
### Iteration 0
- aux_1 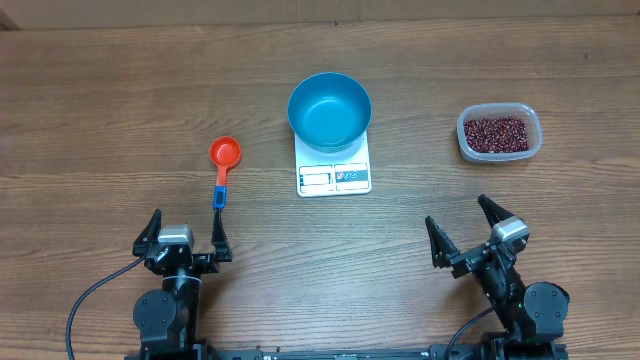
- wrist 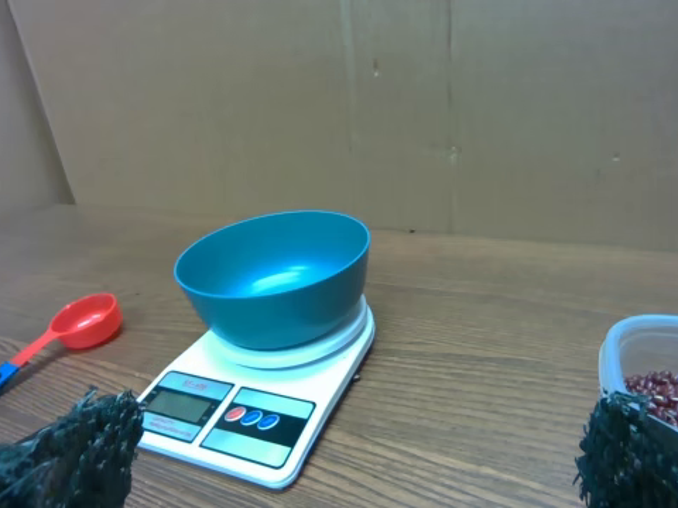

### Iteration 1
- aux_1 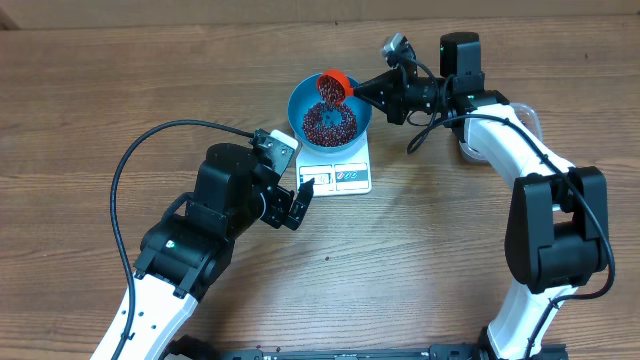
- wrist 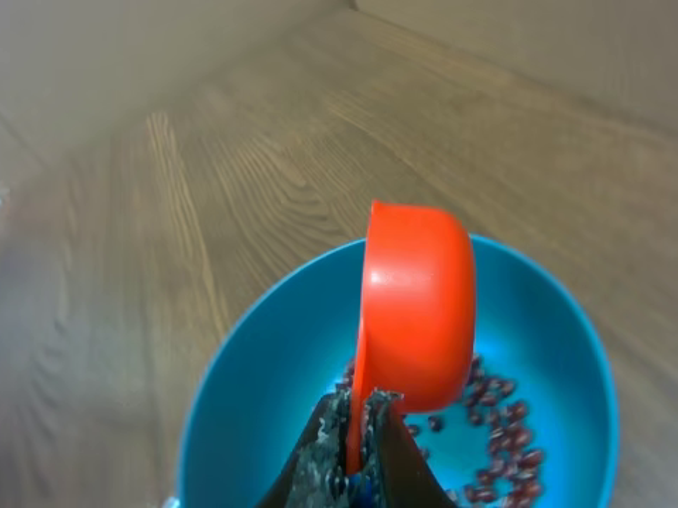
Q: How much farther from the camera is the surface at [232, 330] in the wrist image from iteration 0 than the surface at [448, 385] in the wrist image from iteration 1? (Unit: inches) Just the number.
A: 9.4
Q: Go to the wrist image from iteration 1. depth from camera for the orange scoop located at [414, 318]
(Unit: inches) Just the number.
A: 4.5
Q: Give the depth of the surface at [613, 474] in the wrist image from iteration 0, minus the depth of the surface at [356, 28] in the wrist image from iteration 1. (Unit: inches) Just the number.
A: -26.5
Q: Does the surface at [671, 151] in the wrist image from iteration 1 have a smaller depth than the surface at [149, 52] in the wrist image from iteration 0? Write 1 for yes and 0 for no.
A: 1
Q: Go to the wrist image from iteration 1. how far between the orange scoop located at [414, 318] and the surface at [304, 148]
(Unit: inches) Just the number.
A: 17.9
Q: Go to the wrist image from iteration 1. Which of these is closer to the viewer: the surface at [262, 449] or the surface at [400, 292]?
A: surface at [400, 292]
